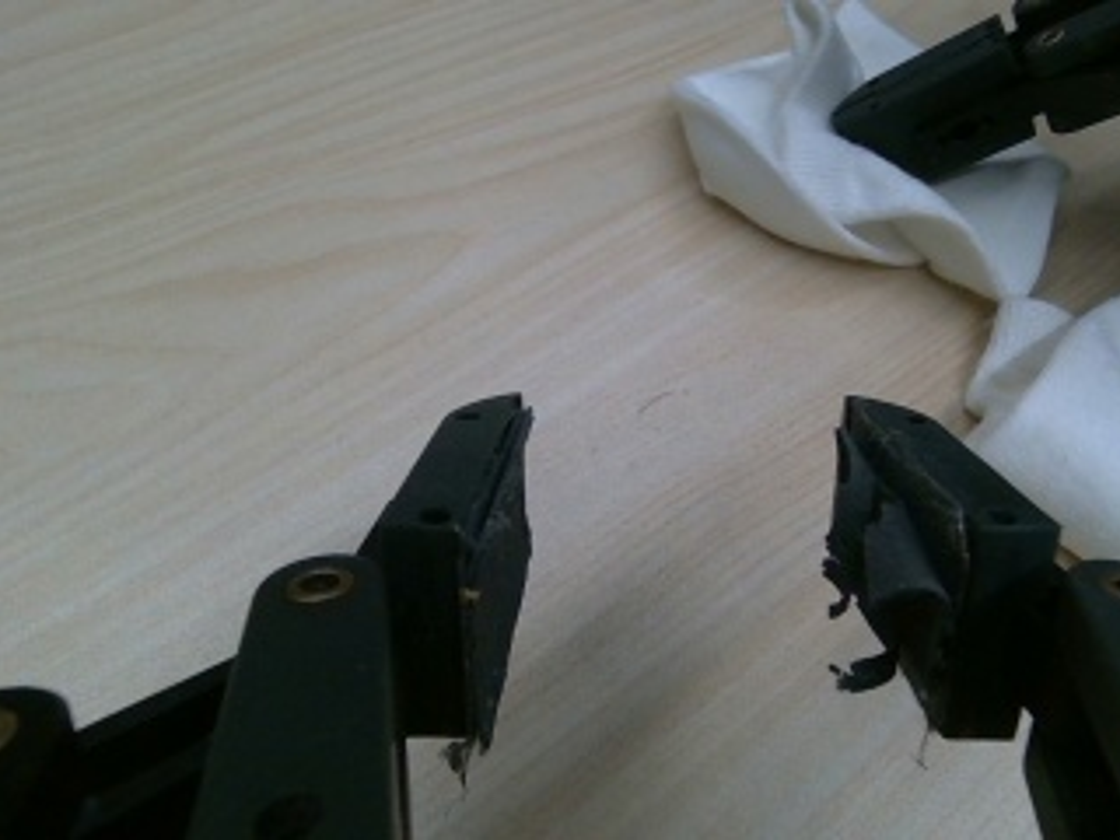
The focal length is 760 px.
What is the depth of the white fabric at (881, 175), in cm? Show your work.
Actual size ≈ 8.6 cm
Edges: (743, 64), (1027, 291)
Size in the image = √((1027 − 743)² + (291 − 64)²) = 364 px
Distance = focal length × actual size ÷ size in the image = 760 × 8.6 ÷ 364 = 18.0 cm
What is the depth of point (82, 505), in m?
0.126
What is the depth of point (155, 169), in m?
0.170
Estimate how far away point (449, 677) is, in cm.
7.4
